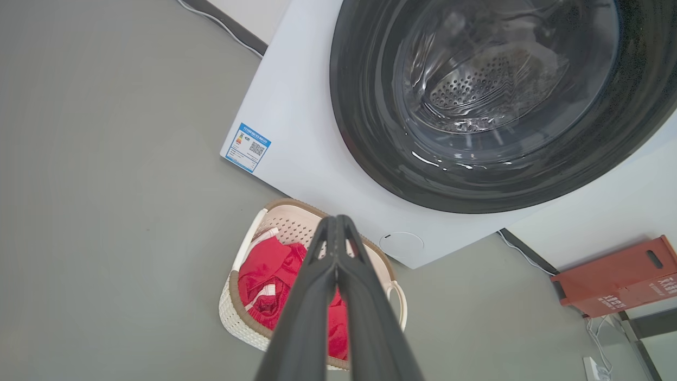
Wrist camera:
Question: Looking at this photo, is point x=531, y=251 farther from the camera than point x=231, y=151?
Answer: Yes

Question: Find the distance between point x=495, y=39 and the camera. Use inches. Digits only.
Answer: 15.8

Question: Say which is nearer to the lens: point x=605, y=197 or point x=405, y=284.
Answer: point x=405, y=284

